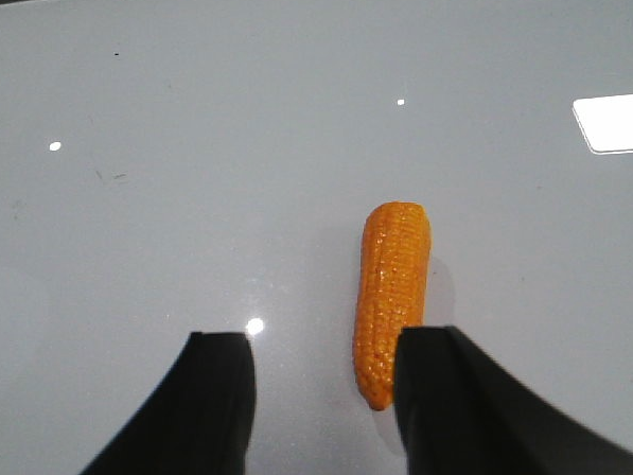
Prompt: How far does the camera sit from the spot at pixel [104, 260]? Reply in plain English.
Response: Around 40.5 cm.

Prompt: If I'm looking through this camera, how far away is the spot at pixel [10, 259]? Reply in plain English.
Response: 41.9 cm or so.

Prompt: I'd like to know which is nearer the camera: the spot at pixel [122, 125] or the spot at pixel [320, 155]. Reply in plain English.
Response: The spot at pixel [320, 155] is the nearer one.

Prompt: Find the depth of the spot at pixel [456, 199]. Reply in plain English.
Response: 39.6 cm, roughly.

